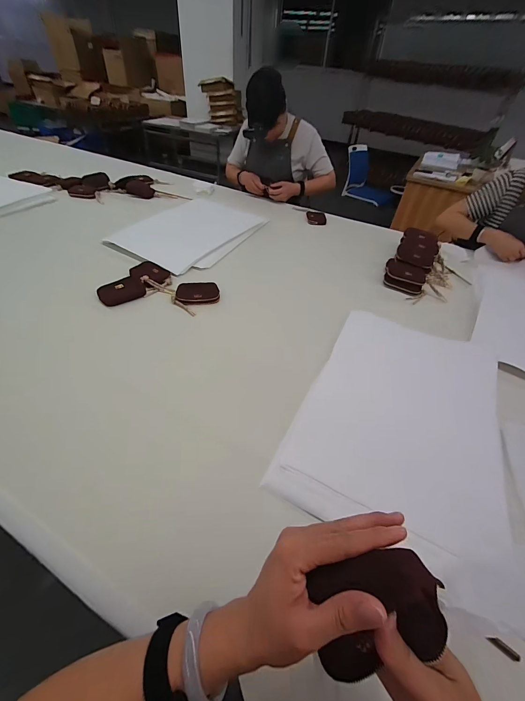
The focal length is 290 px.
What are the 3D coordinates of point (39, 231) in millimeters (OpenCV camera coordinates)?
(-819, -435, 1065)

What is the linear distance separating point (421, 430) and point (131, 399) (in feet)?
1.939

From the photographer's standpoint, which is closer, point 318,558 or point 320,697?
point 318,558

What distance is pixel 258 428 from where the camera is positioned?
670 millimetres

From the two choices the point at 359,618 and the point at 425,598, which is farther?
the point at 425,598

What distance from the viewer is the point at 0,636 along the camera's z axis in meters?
0.958

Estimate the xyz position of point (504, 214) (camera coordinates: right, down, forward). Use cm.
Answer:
(96.9, -54.5, 116.3)

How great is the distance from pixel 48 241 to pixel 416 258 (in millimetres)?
1297

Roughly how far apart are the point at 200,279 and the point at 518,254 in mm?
1197

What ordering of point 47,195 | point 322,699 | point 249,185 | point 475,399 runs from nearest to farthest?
1. point 322,699
2. point 475,399
3. point 47,195
4. point 249,185

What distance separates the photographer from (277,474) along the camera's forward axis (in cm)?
48.3

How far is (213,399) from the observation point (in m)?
0.674

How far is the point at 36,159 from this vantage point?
1531 mm

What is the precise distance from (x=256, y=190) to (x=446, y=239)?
0.918 meters

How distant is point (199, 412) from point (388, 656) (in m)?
0.514

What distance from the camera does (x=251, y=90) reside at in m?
1.257

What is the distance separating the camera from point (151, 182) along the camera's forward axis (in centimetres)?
143.9

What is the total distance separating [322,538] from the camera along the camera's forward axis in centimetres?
23.2

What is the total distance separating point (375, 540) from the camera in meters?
0.219

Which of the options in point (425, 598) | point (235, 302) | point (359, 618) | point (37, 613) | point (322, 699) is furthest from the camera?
point (37, 613)

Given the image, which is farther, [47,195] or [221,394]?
[47,195]

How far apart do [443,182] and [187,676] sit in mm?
2947

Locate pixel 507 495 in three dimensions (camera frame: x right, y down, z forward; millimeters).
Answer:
(405, 239, 480)
